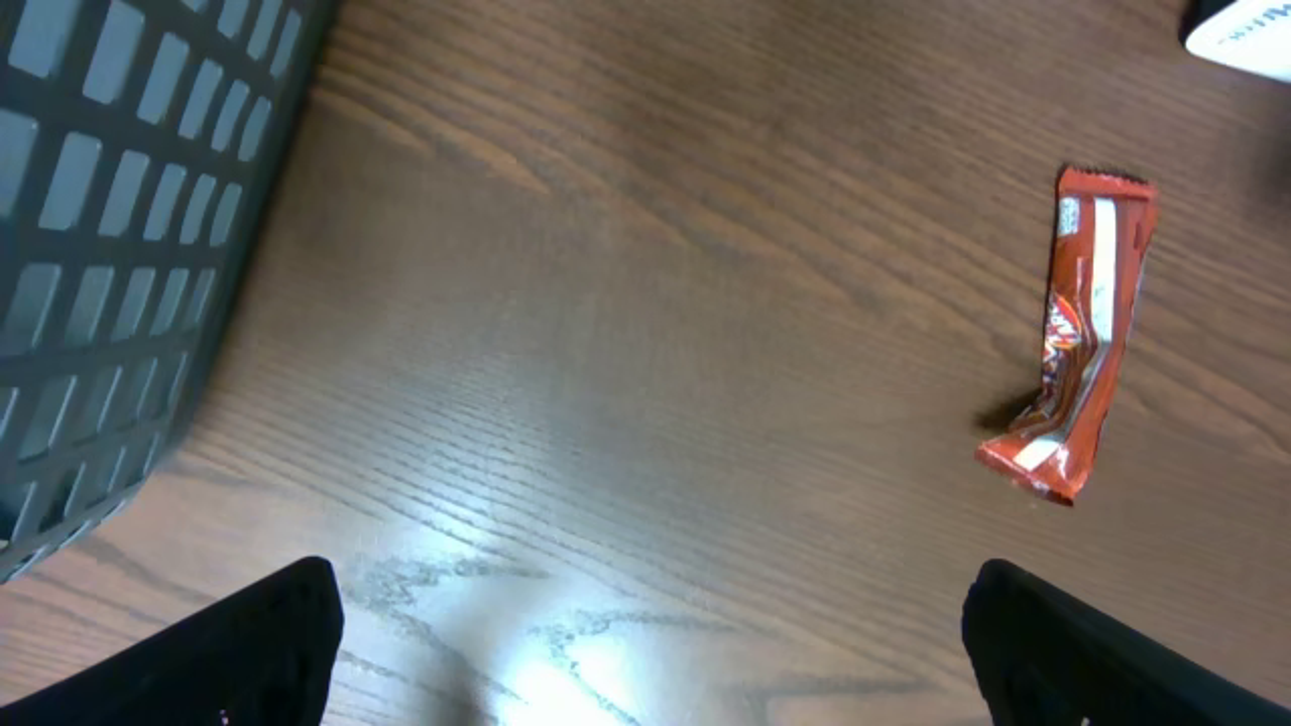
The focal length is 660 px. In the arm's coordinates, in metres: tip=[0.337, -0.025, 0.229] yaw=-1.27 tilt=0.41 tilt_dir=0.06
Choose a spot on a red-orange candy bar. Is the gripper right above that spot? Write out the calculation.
Red-orange candy bar: pixel (1041, 454)
Spot straight below the gripper: (599, 403)
Gap right in the picture ≈ 0.215 m
Gap up in the picture ≈ -0.022 m
Picture right, in the arm's axes = (cos(yaw), sin(yaw)) = (cos(-1.27), sin(-1.27)) = (0.296, -0.955)
Picture up, in the arm's axes = (-sin(yaw), cos(yaw)) = (0.955, 0.296)
Move = gap right × picture right + gap up × picture up = 0.215 × (0.296, -0.955) + (-0.022) × (0.955, 0.296) = (0.043, -0.212) m
Target = tip + move = (0.337, -0.025) + (0.043, -0.212) = (0.380, -0.237) m
Length of the move = √(0.043² + (-0.212)²) = 0.216 m
Lined up (within 0.02 m)? 0.216 ≥ 0.02, so no
